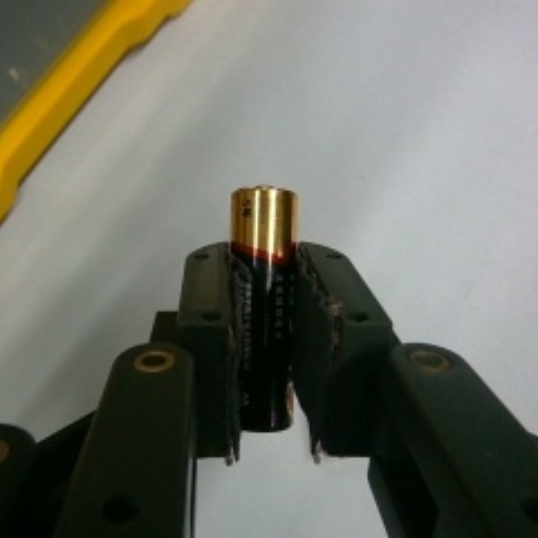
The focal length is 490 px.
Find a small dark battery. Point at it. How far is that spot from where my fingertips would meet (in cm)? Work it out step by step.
Where the fingertips would meet: at (258, 302), depth ≈ 11.4 cm
Small dark battery: at (261, 205), depth ≈ 8.9 cm
Forward = object depth - fingertip depth = 8.9 - 11.4 = -2.5 cm
Right of the fingertips ≈ -0.2 cm
Down from the fingertips ≈ -1.9 cm
Total distance = √(forward² + right² + down²) = √((-2.5)² + (-0.2)² + (-1.9)²) = 3.1 cm
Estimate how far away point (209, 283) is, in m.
0.085
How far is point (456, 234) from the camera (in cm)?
19.8
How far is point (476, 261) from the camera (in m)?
0.195
